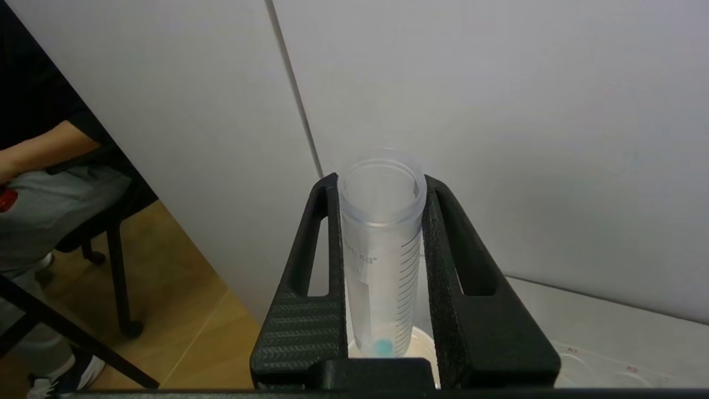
(1) Which one is deeper in the image, point [313, 140] or point [207, 136]?
Solution: point [207, 136]
(2) Point [110, 306] and point [645, 97]: which one is nearer to the camera?
Solution: point [645, 97]
(3) Looking at this photo, what's the depth of point [569, 302], in meters? Roughly is fine.
Solution: 0.37m
(4) What is the direct line distance between point [672, 348] and point [110, 306], in meters? Roughly is fine.
Solution: 1.73m
(5) Depth estimate for point [672, 348], please. Answer in meters. Roughly is fine.
Solution: 0.32m
(6) How much distance separates the camera from point [510, 240], in meters? Roughly is fine.
Solution: 0.36m
